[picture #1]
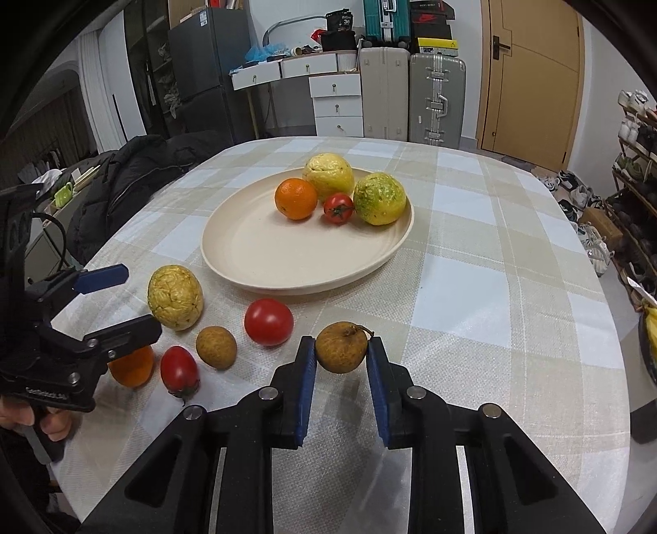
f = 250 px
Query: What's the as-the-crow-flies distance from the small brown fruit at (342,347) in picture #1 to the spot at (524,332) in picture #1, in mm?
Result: 140
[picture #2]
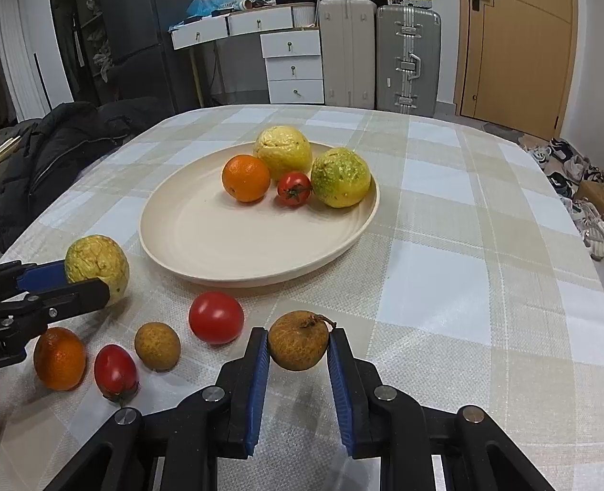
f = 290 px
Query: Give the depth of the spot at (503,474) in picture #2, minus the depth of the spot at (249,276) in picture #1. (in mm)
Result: -157
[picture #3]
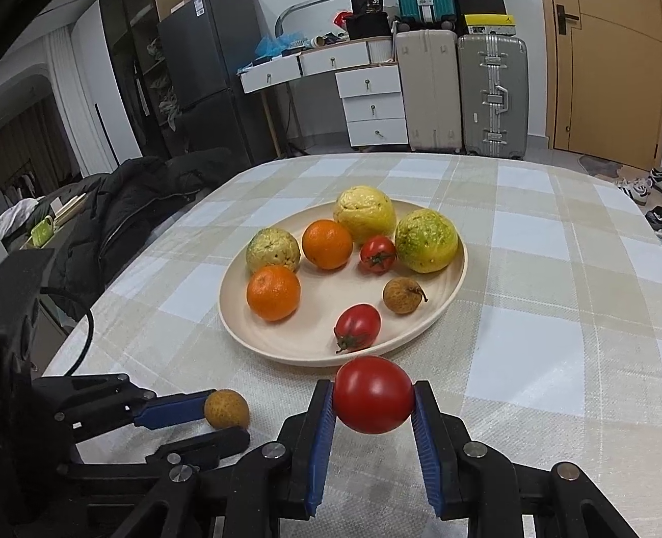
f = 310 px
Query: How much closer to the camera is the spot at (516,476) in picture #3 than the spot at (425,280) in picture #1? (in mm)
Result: 129
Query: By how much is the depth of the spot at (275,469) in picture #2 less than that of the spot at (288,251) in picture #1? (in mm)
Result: 110
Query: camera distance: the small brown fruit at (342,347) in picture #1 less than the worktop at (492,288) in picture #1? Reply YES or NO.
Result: YES
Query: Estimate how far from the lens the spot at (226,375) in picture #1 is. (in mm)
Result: 144
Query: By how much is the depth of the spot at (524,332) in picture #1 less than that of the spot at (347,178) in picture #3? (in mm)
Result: 292
